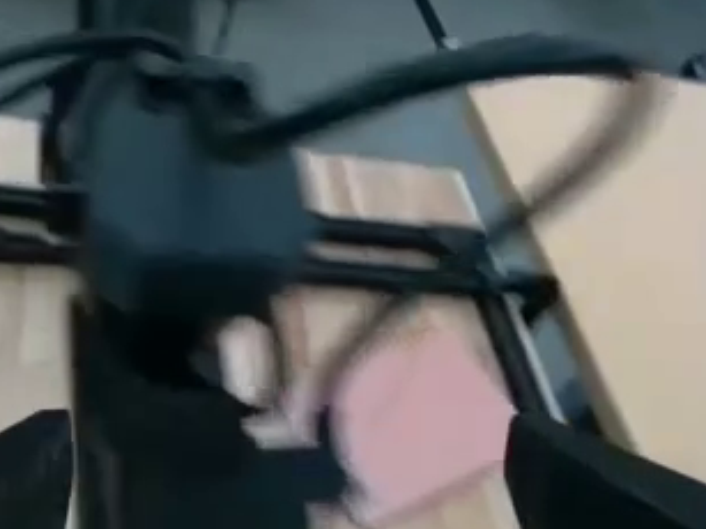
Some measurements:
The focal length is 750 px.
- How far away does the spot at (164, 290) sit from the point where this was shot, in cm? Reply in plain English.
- From the viewpoint of this photo, the spot at (164, 290) is 17.2 cm away.
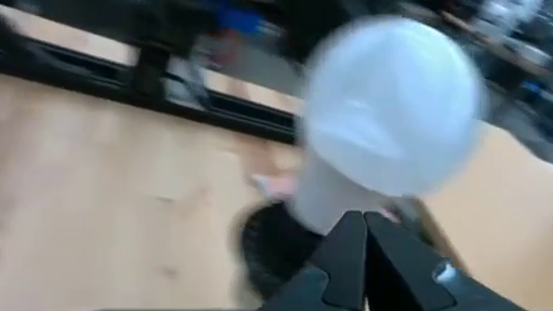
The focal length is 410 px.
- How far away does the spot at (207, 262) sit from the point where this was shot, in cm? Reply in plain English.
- From the viewpoint of this photo, the spot at (207, 262) is 41.0 cm away.
